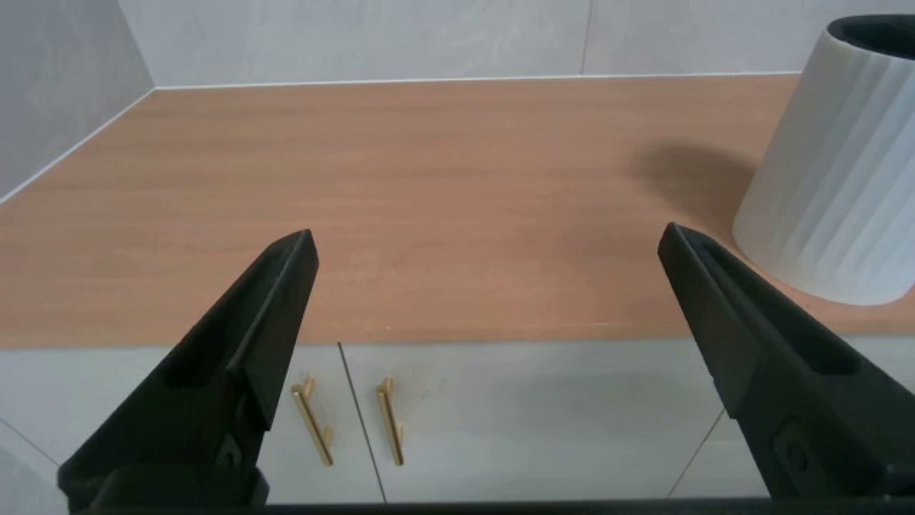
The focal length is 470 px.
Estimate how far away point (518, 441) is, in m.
0.534
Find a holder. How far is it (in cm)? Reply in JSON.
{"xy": [838, 170], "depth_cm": 34.4}
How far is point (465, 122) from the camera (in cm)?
69.1
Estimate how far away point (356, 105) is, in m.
0.752
